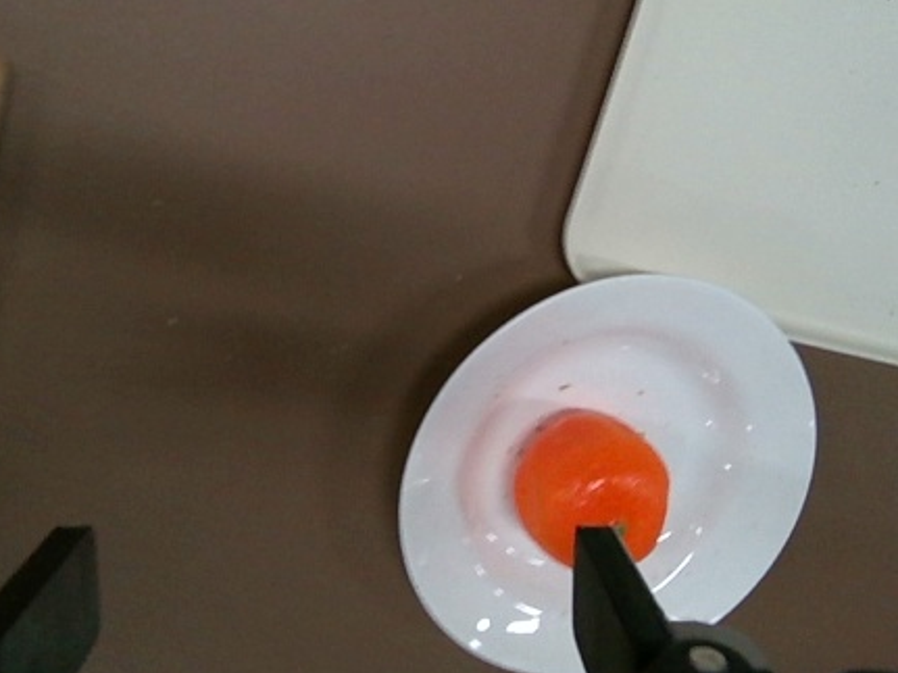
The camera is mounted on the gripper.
Relative to the gripper, the orange is on the right.
Projected onto the approach axis, the distance from the fingertips to the white plate located at (x=669, y=355) comes to 10.0 inches.
To line up with the white plate located at (x=669, y=355), the gripper must shift right.
